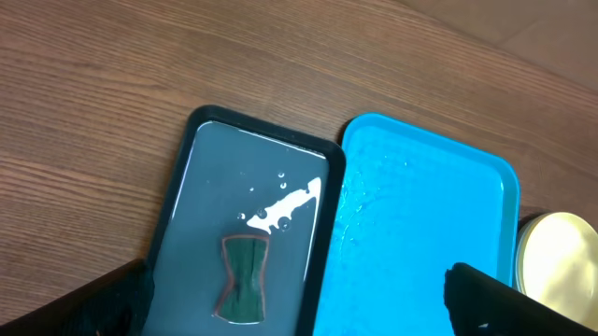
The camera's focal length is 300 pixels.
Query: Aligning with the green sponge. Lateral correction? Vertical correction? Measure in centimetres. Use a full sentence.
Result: The in-plane displacement between the gripper axis and the green sponge amounts to 6.4 cm to the left and 20.2 cm down.
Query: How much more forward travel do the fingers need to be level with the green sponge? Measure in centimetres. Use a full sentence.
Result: Measured along the approach axis, the fingertips are short of the green sponge by 15.7 cm.
